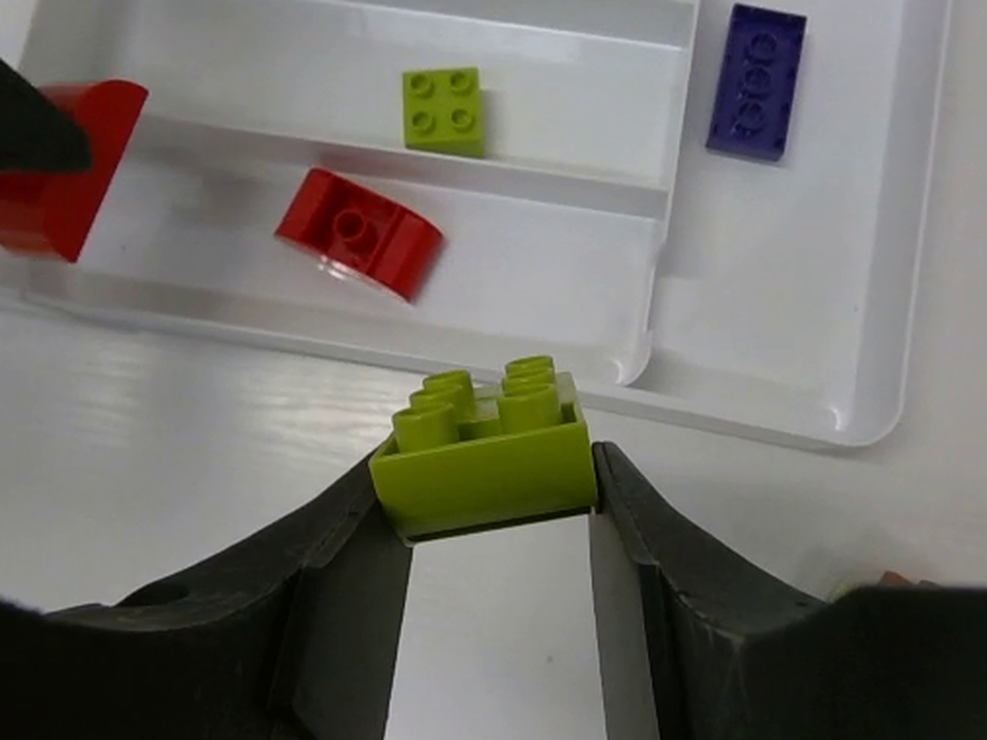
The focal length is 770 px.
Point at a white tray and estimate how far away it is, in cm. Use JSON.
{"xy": [750, 312], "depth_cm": 31.6}
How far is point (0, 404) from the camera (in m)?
0.317
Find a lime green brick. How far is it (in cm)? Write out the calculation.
Location: (477, 454)
Opposite edges: (370, 466), (587, 429)
Size in the image = sqrt((587 - 370)^2 + (466 - 429)^2) = 220 px
Physical size: about 3.3 cm
Distance = focal length * physical size / size in the image = 770 * 3.3 / 220 = 11.6 cm
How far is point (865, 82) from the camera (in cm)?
33.1
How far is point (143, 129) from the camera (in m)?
0.322
